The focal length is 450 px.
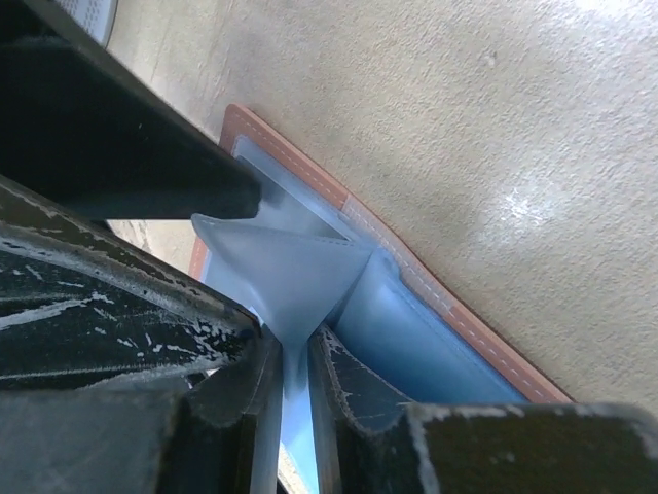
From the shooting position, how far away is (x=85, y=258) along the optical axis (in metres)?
0.070

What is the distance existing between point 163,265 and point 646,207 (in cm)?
8.9

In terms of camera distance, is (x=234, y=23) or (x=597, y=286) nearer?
(x=597, y=286)

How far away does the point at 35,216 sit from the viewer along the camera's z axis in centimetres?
6.7

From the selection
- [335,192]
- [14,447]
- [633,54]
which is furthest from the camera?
[335,192]

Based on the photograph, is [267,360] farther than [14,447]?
Yes

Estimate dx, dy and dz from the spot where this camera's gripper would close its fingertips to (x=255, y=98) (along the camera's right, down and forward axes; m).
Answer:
(-0.015, -0.079, 0.004)

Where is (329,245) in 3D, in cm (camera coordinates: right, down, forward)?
(0.0, 0.0, 13.0)

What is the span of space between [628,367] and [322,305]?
71 mm

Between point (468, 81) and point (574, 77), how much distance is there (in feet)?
0.070

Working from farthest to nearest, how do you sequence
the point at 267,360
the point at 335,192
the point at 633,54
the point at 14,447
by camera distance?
the point at 335,192 → the point at 267,360 → the point at 633,54 → the point at 14,447

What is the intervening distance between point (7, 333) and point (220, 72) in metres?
0.117

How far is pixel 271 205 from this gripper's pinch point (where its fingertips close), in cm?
4.3

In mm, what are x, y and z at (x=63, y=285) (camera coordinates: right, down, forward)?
(-46, 7, 73)

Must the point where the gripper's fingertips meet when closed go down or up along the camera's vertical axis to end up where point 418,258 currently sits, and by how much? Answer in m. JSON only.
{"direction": "up", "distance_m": 0.025}

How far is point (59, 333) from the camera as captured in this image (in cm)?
8.0

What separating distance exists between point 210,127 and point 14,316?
0.117 meters

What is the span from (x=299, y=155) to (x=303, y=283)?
4.1 cm

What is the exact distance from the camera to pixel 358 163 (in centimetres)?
12.6

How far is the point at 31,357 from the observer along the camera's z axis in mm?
82

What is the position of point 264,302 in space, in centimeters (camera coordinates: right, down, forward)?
(-1.8, 1.5, 12.2)

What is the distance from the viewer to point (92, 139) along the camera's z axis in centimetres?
11.8

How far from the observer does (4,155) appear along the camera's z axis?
118 millimetres

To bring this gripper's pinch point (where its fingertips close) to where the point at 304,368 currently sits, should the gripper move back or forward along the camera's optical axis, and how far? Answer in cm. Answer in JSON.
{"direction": "back", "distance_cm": 1.8}

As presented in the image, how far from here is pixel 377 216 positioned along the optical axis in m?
0.125

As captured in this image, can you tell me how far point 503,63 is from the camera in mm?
94

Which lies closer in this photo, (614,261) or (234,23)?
(614,261)
